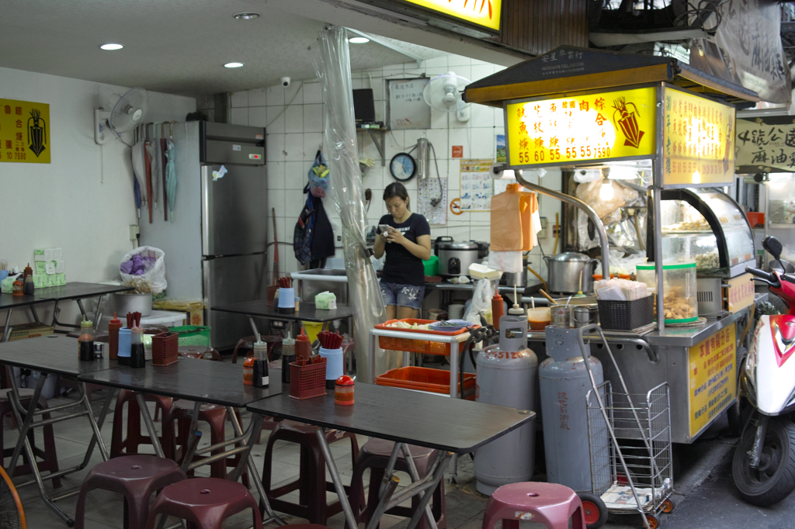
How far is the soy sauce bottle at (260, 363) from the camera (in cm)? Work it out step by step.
Edge pixels: (261, 341), (261, 387)
Actual size ≈ 18.5 cm
Size in pixels = 387 − 341 = 46 px
Focal length ≈ 900 px
Depth = focal length × actual size / size in pixels = 900 × 18.5 / 46 = 362.0 cm
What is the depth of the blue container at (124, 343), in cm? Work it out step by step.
Edge pixels: (125, 327), (123, 364)
Actual size ≈ 16.7 cm
Size in pixels = √((125 − 123)² + (364 − 327)²) = 37 px
Depth = focal length × actual size / size in pixels = 900 × 16.7 / 37 = 406.2 cm
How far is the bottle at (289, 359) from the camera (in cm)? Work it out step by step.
Edge pixels: (289, 330), (288, 383)
Actual size ≈ 22.9 cm
Size in pixels = √((289 − 288)² + (383 − 330)²) = 53 px
Depth = focal length × actual size / size in pixels = 900 × 22.9 / 53 = 388.9 cm
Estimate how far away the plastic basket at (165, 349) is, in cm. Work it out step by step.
Edge pixels: (165, 332), (165, 366)
Actual size ≈ 15.1 cm
Size in pixels = 366 − 332 = 34 px
Depth = focal length × actual size / size in pixels = 900 × 15.1 / 34 = 399.7 cm
